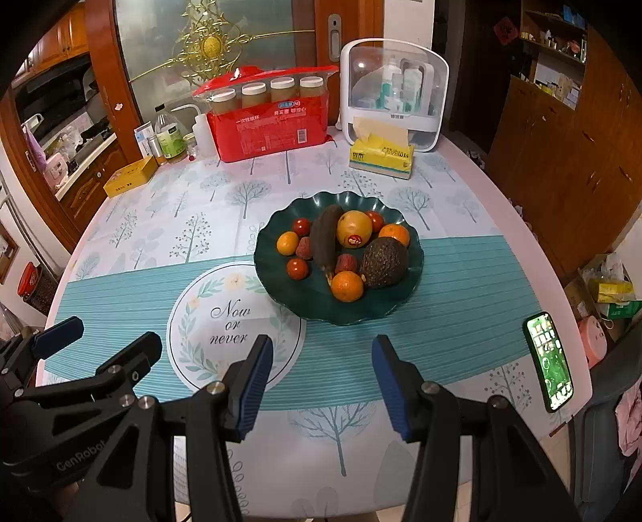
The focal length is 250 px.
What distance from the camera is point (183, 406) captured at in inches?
2.76

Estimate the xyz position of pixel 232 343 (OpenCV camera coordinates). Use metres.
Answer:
(-0.114, 0.086, 0.291)

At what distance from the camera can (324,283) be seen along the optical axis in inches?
13.07

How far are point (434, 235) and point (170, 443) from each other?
42.8 cm

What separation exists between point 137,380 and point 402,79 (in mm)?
742

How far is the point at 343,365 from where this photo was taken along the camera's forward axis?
0.274 metres

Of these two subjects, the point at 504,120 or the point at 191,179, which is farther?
the point at 504,120

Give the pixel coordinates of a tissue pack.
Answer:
(381,154)

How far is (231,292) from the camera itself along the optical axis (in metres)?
0.335

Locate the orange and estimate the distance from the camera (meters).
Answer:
[346, 286], 0.292 meters

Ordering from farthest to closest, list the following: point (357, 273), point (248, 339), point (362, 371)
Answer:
point (357, 273)
point (248, 339)
point (362, 371)

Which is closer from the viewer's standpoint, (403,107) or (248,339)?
(248,339)

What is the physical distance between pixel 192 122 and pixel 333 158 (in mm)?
444

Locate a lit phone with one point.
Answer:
[549, 361]

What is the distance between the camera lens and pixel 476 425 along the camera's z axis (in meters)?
0.062

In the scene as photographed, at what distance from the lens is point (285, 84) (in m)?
0.417

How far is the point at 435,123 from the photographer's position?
0.476 m

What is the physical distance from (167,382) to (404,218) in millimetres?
429

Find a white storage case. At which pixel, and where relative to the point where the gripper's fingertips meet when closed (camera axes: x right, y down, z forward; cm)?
[395, 92], offset (18.9, -50.8, 35.2)

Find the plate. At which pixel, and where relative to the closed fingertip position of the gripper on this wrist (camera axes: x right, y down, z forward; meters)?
(374, 302), offset (0.065, -0.003, 0.174)

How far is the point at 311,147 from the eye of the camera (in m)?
0.572

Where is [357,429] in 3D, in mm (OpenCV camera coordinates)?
(39, 169, 229)

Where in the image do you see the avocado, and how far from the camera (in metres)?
[384, 261], 0.287 metres
